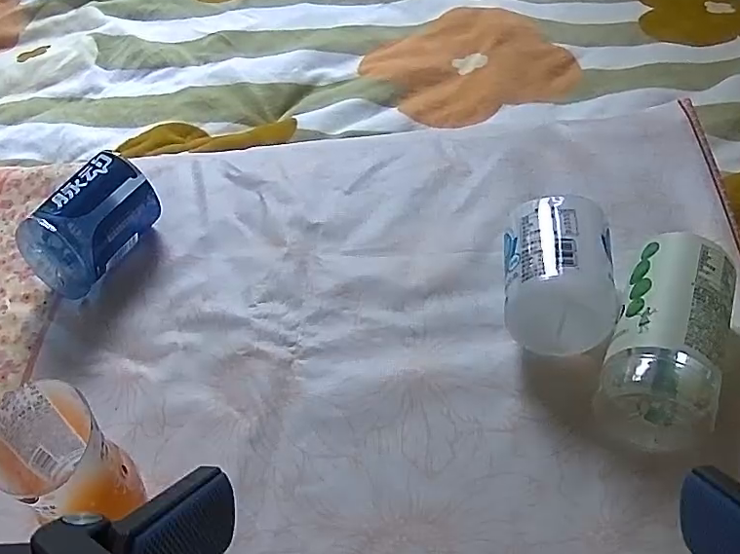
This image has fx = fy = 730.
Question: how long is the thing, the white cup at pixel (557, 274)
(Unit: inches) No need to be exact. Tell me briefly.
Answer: Around 4 inches, longest side.

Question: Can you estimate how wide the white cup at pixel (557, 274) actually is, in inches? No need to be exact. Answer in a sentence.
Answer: It measures about 2 inches.

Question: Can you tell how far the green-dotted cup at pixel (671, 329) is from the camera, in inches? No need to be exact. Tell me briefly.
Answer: Maybe 13 inches.

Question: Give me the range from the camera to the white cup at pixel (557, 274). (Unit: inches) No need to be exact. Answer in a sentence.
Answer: It's about 14 inches away.

